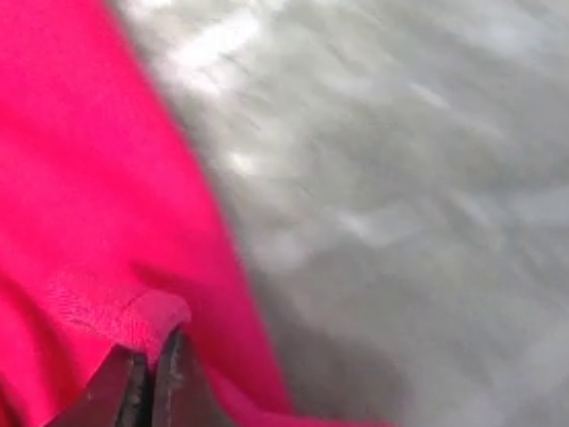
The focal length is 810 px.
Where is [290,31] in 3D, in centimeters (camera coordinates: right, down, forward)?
(0.1, -3.4, 15.6)

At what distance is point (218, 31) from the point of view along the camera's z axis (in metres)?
0.155

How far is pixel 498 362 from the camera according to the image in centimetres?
17.9

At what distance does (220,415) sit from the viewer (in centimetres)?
10.0

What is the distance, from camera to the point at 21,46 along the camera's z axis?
147 mm

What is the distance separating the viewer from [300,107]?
0.525 feet

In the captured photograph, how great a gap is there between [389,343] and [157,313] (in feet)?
0.186

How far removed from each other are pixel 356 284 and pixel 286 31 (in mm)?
54

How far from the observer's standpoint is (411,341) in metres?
0.176

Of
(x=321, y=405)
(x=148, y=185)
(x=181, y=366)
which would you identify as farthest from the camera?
(x=321, y=405)

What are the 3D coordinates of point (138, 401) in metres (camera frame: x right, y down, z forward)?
(-0.020, 0.025, 0.106)

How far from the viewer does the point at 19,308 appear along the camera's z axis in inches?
6.24

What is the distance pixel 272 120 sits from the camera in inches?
6.31

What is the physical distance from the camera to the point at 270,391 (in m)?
0.167

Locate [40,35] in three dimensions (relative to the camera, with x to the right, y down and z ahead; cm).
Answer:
(-4.5, -3.3, 14.7)

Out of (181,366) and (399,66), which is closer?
(181,366)

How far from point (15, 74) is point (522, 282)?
0.110 m

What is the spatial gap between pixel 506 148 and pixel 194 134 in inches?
2.42

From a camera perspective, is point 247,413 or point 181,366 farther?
point 247,413

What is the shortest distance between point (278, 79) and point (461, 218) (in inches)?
1.85

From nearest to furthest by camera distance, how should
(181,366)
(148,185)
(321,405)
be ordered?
(181,366)
(148,185)
(321,405)

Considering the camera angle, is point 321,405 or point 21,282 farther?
point 321,405
